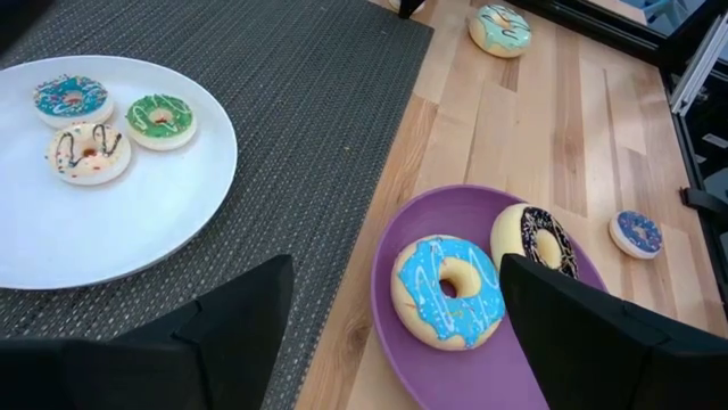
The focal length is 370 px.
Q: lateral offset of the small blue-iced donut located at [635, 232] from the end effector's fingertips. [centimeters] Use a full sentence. Measured left/right from the fingertips, the small blue-iced donut located at [635, 232] sits 24.4cm right.
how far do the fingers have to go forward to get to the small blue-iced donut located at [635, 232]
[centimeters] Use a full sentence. Along the gripper's pointing direction, the small blue-iced donut located at [635, 232] lies ahead of the fingertips by 22.3cm.
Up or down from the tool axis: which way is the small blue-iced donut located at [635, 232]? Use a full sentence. For pointing at the small blue-iced donut located at [635, 232], the required vertical shift in the gripper's frame is down.
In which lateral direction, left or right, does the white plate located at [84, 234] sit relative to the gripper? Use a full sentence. With respect to the fingers, the white plate located at [84, 234] is located on the left.
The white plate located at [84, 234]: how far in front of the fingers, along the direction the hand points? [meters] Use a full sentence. The forward distance from the fingertips along the gripper's pointing direction to the white plate located at [84, 234] is 0.121m.
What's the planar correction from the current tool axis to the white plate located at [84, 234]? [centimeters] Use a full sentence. The in-plane displacement from the gripper axis to the white plate located at [84, 234] amounts to 19.5cm left and 4.1cm down.
